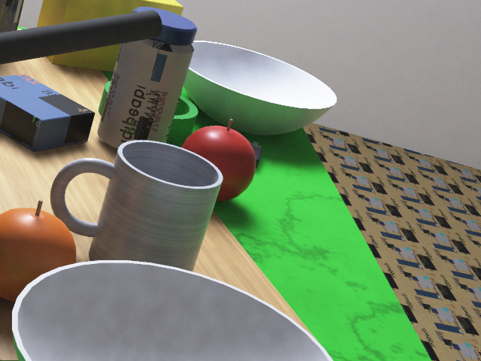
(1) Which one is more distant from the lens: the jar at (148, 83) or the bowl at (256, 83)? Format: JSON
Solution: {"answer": "bowl"}
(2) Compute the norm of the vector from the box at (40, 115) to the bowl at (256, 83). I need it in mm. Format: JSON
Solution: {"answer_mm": 366}
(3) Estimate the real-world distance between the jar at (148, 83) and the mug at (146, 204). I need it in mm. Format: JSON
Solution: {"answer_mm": 231}
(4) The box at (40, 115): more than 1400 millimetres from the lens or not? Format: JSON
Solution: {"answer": false}
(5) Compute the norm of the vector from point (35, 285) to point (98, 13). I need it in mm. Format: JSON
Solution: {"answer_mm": 571}
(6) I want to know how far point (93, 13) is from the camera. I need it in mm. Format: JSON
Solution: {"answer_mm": 1108}
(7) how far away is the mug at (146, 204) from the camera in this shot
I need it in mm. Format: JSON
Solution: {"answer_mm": 704}
